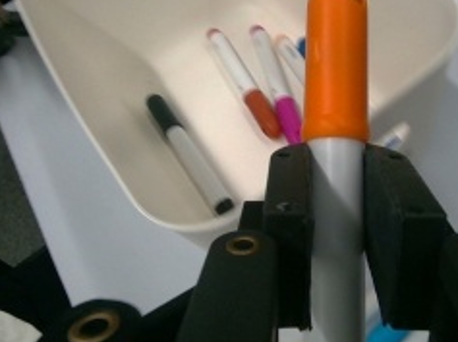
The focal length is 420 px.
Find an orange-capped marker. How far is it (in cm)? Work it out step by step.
Location: (335, 60)
Endpoints: (307, 54), (366, 56)
Span in pixels = √((366 - 307)² + (56 - 54)²) = 59 px
Real span ≈ 1.6 cm
Depth = focal length × real span / span in pixels = 420 × 1.6 / 59 = 11.4 cm
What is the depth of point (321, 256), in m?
0.091
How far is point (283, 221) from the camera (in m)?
0.074
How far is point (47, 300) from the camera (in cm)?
42.0
